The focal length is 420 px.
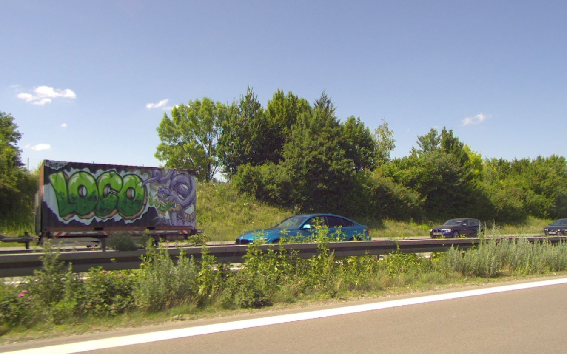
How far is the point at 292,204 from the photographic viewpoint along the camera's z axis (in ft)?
122

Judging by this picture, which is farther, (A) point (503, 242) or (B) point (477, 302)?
(A) point (503, 242)

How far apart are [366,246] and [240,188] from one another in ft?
91.7

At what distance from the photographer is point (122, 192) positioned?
54.6 feet

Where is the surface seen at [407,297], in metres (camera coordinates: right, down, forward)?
(2.03, 1.91, 6.90)

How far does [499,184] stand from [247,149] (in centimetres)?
3708

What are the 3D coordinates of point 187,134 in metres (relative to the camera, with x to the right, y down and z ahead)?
(-9.92, -4.15, 43.04)

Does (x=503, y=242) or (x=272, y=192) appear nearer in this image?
(x=503, y=242)

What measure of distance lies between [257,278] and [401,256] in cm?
481

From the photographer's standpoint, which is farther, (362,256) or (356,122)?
(356,122)

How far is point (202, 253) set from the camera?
6.60 metres

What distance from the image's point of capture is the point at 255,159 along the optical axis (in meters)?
41.5

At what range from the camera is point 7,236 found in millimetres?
15010

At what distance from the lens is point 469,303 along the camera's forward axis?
665 centimetres

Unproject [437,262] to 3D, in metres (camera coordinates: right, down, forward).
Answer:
(3.60, 1.94, 9.90)

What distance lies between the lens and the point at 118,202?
54.2 ft

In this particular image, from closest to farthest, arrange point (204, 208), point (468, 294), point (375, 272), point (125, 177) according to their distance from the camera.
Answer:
point (468, 294), point (375, 272), point (125, 177), point (204, 208)

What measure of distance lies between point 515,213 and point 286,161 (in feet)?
117

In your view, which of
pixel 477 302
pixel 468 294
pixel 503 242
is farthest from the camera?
pixel 503 242

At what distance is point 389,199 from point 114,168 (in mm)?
31507

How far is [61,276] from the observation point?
573 centimetres

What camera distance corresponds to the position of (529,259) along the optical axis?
11210 mm

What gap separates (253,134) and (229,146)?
8.23ft
